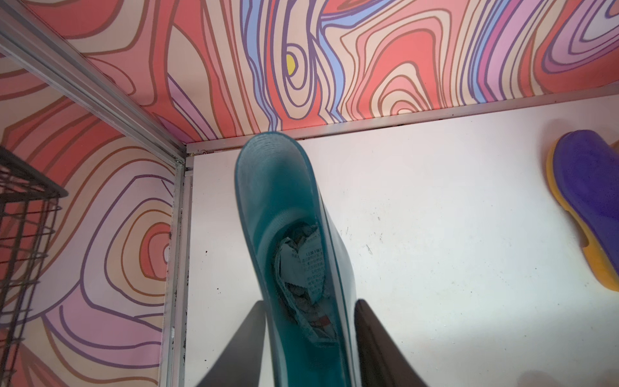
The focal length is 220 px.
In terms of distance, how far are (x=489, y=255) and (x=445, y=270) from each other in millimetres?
77

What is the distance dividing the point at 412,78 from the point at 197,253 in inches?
18.45

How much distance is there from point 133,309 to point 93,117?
0.889 feet

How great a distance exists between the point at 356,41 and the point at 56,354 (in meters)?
0.501

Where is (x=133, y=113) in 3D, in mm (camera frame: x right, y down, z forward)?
(-278, -118, 342)

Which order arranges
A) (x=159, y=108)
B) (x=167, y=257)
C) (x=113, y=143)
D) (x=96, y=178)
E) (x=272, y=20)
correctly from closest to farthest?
(x=272, y=20)
(x=96, y=178)
(x=113, y=143)
(x=159, y=108)
(x=167, y=257)

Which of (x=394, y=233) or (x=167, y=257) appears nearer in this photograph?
(x=394, y=233)

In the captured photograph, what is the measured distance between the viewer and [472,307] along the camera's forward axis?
0.333m

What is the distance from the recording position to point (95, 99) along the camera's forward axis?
29.4cm

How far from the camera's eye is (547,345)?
0.315m

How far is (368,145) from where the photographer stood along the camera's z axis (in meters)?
0.418

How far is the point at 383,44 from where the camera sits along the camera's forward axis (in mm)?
312

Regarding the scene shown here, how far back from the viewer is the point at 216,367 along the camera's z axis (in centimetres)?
6.2

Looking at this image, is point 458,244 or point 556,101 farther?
point 556,101

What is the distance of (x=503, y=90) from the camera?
0.427m

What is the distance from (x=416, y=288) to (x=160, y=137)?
1.640 feet

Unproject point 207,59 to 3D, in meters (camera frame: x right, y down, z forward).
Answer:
(-0.141, -0.173, 0.298)

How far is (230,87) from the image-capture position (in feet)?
1.132

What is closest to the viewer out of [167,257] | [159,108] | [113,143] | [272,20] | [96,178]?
[272,20]

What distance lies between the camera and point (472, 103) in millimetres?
451

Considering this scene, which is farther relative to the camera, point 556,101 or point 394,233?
point 556,101

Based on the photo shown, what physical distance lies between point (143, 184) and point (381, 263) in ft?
1.412

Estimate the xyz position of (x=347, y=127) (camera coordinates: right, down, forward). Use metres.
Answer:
(0.078, -0.127, 0.445)
